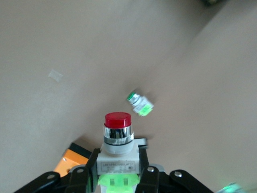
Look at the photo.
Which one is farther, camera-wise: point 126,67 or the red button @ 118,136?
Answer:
Point 126,67
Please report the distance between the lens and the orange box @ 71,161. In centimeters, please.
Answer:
Approx. 40.0cm
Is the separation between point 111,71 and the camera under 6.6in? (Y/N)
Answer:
N
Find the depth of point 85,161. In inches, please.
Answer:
Approx. 16.7in
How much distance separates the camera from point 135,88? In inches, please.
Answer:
Approx. 15.8in
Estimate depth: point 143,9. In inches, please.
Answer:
Approx. 13.3in
